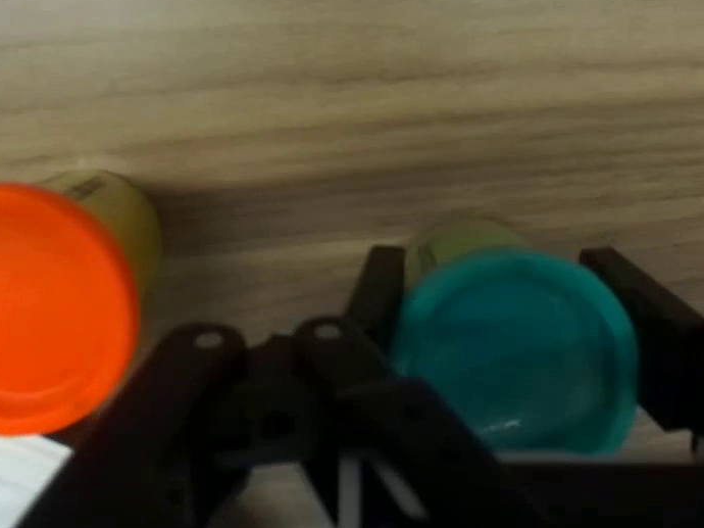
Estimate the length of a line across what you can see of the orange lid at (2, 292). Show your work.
Actual span ≈ 5.0 cm
Opposite edges: (2, 184), (2, 434)
Apparent span = 434 - 184 = 250 px
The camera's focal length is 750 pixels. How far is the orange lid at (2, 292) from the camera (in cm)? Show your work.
Distance = focal length * actual span / apparent span = 750 * 5.0 / 250 = 15.0 cm
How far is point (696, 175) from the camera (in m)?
0.195
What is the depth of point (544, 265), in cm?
14.4
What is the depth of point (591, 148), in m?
0.193
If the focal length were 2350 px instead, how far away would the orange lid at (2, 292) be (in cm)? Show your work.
Distance = focal length * actual span / apparent span = 2350 * 5.0 / 250 = 47.0 cm
